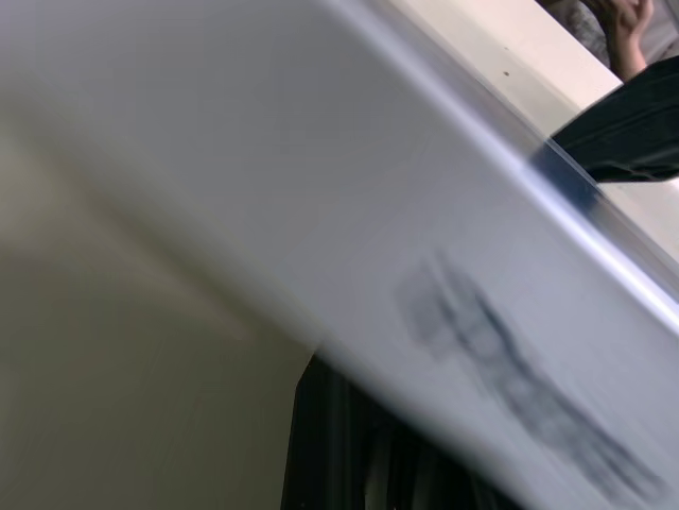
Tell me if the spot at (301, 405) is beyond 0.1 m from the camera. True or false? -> false
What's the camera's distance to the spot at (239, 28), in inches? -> 2.1 in
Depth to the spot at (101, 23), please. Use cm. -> 5.5 cm
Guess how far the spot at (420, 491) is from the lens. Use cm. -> 6.2 cm
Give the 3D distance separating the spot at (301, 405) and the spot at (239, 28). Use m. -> 0.053 m
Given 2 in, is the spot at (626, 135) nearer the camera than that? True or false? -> false
